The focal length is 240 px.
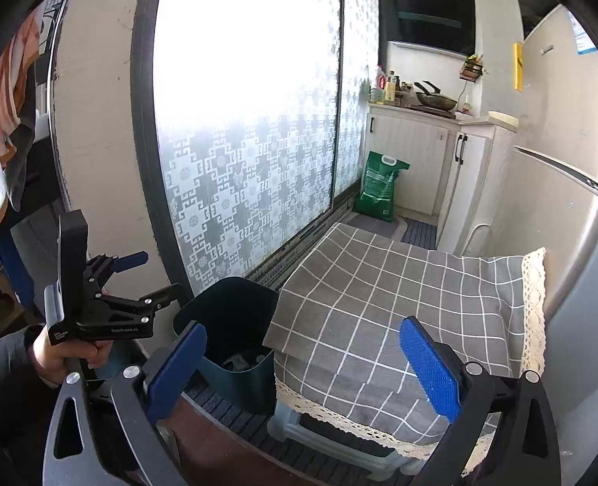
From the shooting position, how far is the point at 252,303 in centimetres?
58.4

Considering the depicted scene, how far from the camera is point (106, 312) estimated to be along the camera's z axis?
160 mm

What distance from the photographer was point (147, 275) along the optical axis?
40.2 centimetres

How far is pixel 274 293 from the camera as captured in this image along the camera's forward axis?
52.8cm

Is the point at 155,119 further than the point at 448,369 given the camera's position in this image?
Yes

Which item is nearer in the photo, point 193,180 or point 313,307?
point 313,307

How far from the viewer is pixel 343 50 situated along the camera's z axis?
859mm

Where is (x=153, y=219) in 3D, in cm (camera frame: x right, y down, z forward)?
(-28.2, -4.8, 40.3)

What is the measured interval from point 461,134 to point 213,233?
42.58 inches

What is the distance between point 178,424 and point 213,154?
0.709m

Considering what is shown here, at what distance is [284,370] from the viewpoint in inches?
10.44

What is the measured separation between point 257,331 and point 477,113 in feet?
5.498

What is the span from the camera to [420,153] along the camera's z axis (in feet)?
4.209

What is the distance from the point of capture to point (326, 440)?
0.336 metres

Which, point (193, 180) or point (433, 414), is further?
point (193, 180)

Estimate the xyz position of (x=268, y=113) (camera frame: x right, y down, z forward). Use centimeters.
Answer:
(-9.1, -38.0, 63.0)

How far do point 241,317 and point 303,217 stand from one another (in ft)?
1.822

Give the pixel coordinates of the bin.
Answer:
(228,319)
